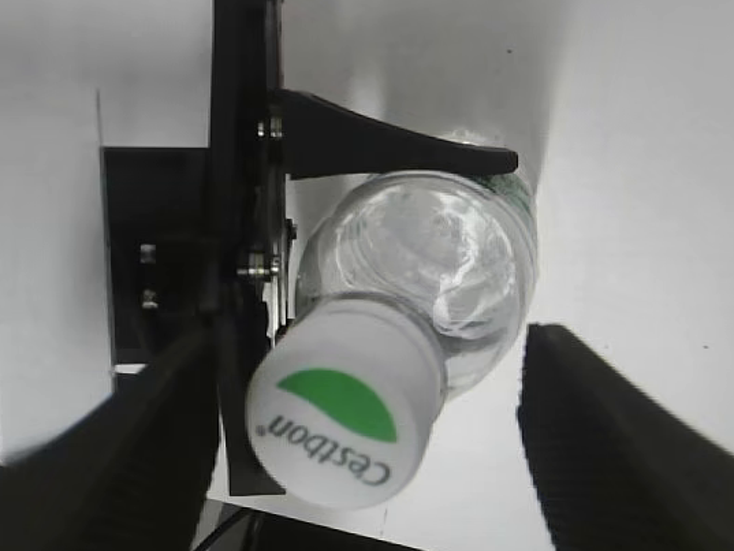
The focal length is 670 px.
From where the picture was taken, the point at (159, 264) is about 17.7 cm away.
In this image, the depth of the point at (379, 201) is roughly 17.8 cm.
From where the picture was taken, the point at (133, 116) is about 29.4 cm away.
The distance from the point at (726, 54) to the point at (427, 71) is 10.7 cm.
